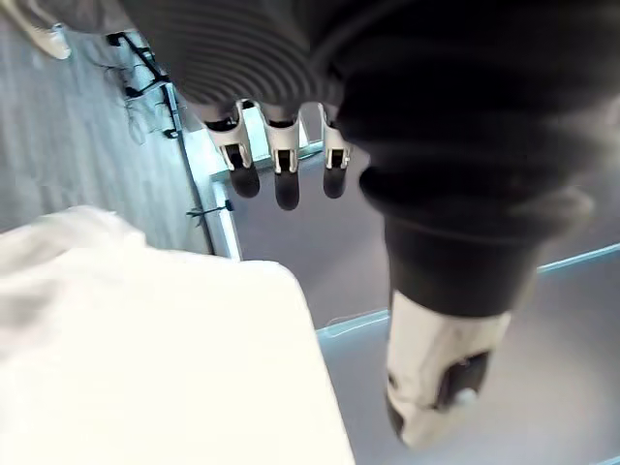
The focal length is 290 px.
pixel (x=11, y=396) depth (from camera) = 12.7cm
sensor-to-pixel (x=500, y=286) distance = 6.1cm
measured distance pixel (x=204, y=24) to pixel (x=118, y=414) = 18.5cm
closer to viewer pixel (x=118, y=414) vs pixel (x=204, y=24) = pixel (x=204, y=24)
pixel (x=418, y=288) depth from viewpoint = 6.9cm
